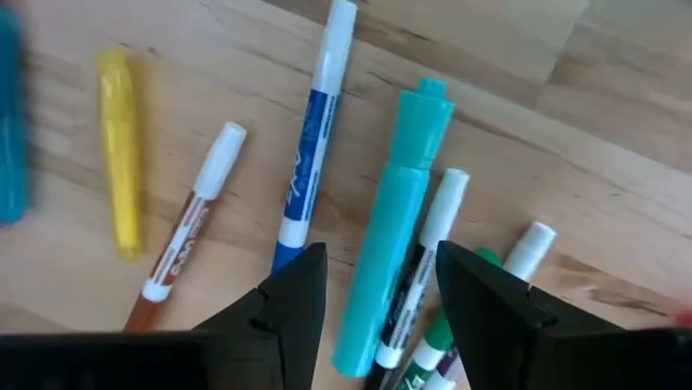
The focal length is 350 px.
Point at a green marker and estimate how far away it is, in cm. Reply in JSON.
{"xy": [436, 342], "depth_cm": 15.1}
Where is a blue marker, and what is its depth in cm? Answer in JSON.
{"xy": [330, 68], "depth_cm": 11.7}
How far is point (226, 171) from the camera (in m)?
0.137
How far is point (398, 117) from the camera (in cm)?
11.6
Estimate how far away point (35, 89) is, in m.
0.141
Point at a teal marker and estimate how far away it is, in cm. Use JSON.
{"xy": [424, 117], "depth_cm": 11.2}
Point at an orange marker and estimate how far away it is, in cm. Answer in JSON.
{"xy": [222, 156], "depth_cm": 13.2}
